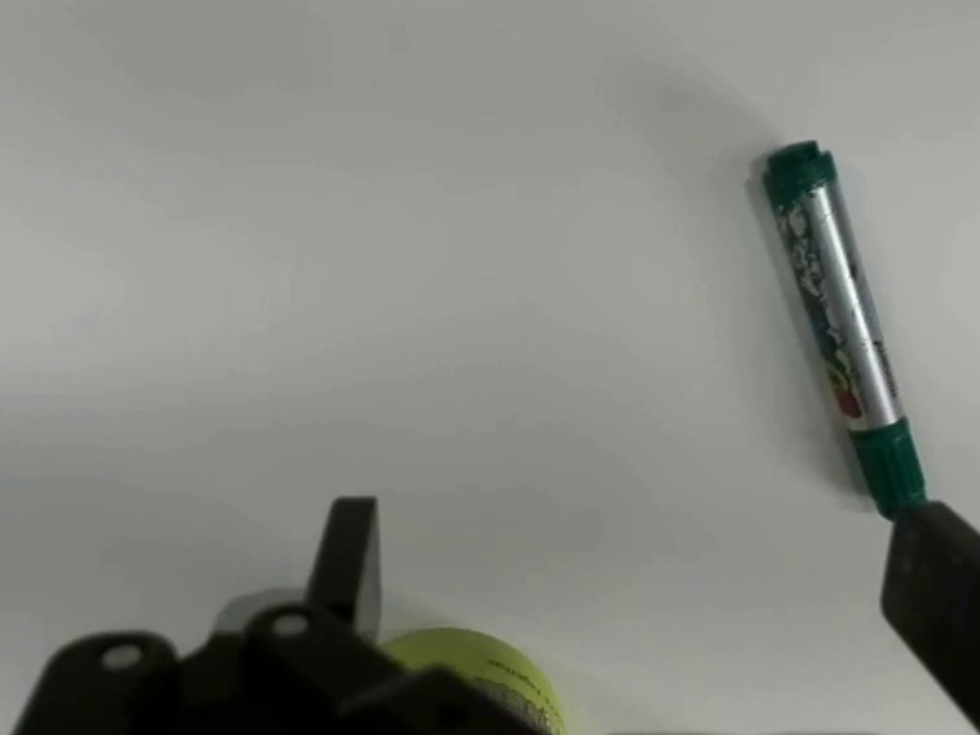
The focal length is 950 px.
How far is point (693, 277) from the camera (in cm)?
29.0
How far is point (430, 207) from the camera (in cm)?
28.8
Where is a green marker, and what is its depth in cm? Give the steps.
Location: (803, 192)
Endpoints: (816, 338), (879, 320)
Size in pixels = sqrt((879 - 816)^2 + (338 - 320)^2) = 66 px
Real size ≈ 1.9 cm
Distance = focal length * real size / size in pixels = 950 * 1.9 / 66 = 27.3 cm
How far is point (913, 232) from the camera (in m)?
0.28
